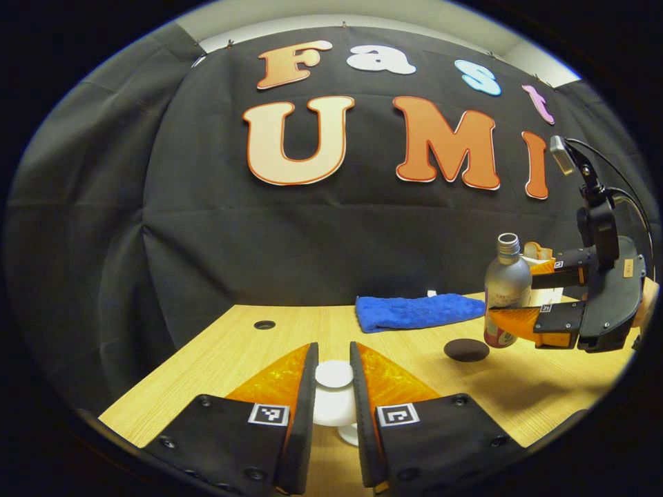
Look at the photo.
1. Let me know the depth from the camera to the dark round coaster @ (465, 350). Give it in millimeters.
327 mm
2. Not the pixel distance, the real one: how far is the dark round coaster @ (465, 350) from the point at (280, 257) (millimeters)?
527 mm
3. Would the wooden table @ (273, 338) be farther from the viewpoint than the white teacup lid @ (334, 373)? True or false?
true
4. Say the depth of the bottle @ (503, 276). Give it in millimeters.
196 mm
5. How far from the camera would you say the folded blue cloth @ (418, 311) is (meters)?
0.506 m
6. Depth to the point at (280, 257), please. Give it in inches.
23.8 in
